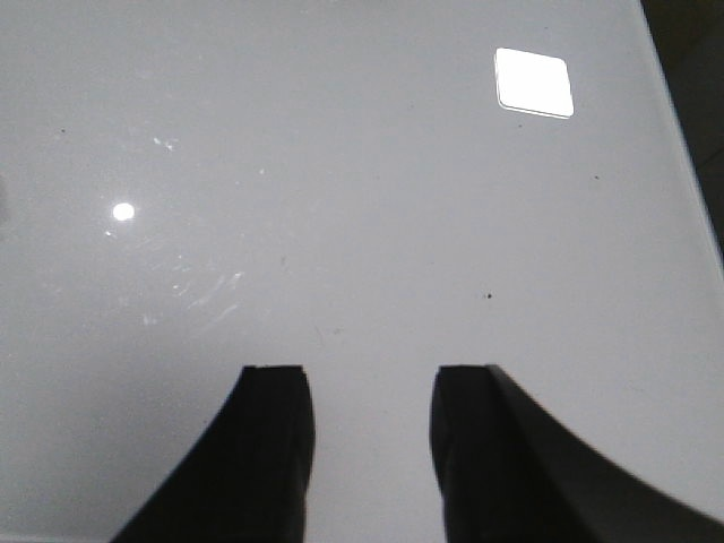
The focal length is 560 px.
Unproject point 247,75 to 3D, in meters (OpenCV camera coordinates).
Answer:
(-0.091, -0.150, 0.457)

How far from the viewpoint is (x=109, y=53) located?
441 millimetres

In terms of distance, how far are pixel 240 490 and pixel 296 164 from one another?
365 mm

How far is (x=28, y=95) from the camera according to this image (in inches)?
16.08

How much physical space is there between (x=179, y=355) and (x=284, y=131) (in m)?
0.192

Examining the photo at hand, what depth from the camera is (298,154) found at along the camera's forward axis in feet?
1.410

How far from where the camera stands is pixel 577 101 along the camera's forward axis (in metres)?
0.518

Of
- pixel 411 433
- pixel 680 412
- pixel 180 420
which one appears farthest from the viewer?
pixel 680 412

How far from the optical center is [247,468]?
0.081 meters

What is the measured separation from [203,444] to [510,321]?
1.108ft

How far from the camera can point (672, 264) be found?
1.472 feet

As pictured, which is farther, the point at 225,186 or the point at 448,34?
the point at 448,34

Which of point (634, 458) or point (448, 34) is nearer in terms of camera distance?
point (634, 458)

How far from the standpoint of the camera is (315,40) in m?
0.491

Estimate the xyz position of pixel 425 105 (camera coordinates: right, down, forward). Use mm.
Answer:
(58, -131, 479)

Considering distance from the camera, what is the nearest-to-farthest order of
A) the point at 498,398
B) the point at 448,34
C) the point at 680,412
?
the point at 498,398 < the point at 680,412 < the point at 448,34

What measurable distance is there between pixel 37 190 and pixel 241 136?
0.143 metres

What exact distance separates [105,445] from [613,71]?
53.7cm

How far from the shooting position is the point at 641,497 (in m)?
0.070

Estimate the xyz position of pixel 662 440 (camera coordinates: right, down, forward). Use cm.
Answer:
(20.4, 12.2, 37.7)

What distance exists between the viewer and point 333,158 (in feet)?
1.425

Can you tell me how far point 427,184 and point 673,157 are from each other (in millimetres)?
242

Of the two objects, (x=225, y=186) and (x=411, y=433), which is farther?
(x=225, y=186)
